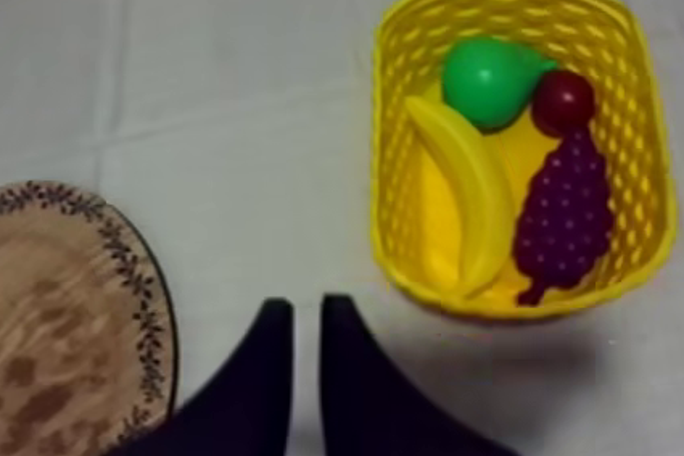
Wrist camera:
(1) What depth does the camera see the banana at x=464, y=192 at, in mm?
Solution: 435 mm
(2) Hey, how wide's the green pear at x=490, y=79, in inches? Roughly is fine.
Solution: 3 in
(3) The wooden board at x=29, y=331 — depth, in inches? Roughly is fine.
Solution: 18 in
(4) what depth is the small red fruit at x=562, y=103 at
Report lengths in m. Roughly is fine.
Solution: 0.42 m
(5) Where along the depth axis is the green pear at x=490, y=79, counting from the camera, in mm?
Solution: 421 mm
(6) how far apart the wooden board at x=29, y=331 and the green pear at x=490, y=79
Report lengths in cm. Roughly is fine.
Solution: 41 cm
